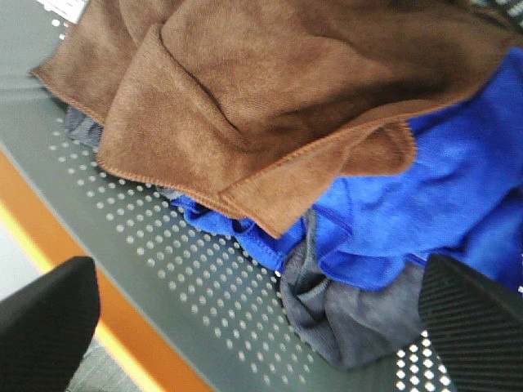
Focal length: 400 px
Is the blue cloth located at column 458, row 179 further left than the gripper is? No.
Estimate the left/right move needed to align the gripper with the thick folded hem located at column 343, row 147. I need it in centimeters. Roughly 5.1 centimeters to the right.
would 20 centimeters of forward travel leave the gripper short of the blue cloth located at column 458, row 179 No.
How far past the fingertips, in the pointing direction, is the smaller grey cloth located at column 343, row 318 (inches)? About 5.2 inches along the axis.
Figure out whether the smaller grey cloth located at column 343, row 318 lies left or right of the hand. Right, as far as I can tell.
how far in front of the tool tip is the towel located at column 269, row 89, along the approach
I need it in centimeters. I'd say 14.6 centimeters.
